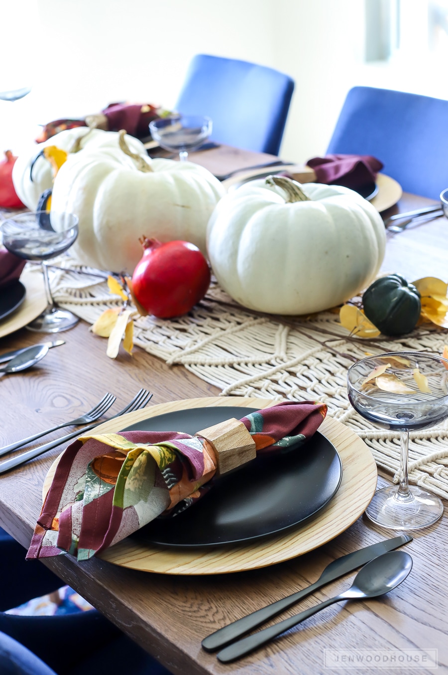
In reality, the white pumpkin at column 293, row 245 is 25 centimetres wide.
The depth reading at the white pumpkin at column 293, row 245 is 137 centimetres.
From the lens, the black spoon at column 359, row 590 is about 90 centimetres away.
